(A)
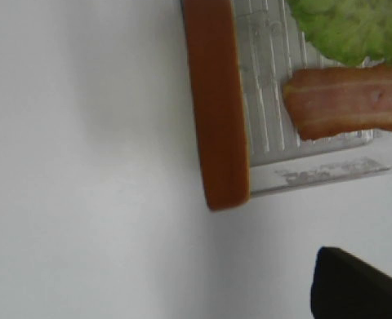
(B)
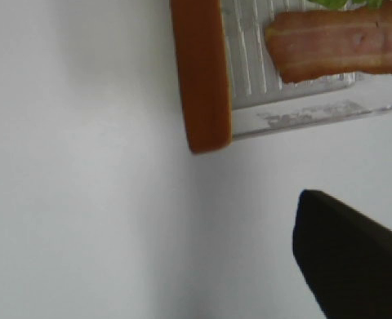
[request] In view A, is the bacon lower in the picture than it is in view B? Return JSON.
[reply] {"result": "yes"}
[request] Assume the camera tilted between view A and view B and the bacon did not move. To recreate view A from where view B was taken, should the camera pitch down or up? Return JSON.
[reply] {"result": "up"}
